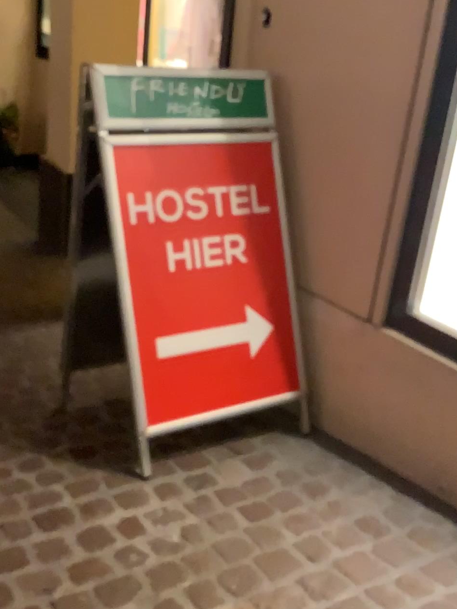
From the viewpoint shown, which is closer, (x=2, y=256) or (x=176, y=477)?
(x=176, y=477)

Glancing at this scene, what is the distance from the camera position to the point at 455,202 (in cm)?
230

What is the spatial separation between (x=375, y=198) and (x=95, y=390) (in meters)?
1.20

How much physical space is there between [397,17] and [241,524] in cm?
144

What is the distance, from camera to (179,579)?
183cm

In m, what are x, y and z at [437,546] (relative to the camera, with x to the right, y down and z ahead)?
(0.53, 0.61, 1.97)

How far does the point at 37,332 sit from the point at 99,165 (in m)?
1.28

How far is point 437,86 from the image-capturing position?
2082 mm

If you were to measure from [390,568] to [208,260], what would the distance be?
1.03m

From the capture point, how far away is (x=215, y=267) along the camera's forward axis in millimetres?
2395

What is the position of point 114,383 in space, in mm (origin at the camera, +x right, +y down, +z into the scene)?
(-416, 287, 2821)

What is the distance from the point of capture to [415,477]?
7.49 feet

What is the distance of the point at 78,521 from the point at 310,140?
134cm

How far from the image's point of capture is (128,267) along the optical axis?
2.21m

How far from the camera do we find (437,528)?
2.04m

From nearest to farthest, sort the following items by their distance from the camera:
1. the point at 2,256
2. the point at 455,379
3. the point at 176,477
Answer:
the point at 455,379, the point at 176,477, the point at 2,256

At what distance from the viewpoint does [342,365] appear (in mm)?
2489

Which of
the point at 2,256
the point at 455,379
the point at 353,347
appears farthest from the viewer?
the point at 2,256

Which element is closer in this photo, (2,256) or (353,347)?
(353,347)

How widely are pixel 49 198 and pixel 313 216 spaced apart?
99.6 inches

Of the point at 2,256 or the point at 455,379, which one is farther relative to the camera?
the point at 2,256

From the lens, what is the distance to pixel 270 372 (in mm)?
2501

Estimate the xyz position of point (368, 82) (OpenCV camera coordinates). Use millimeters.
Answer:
(406, -646, 2261)
